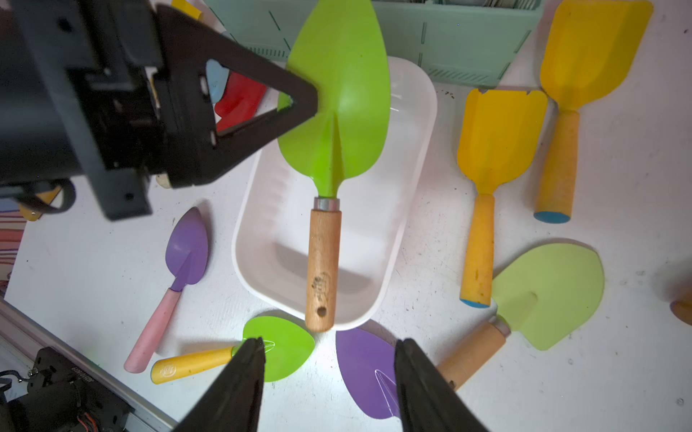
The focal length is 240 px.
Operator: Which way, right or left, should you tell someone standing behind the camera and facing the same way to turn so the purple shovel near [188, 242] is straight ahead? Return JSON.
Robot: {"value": "left"}
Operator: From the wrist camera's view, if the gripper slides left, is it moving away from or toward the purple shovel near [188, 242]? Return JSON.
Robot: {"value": "toward"}
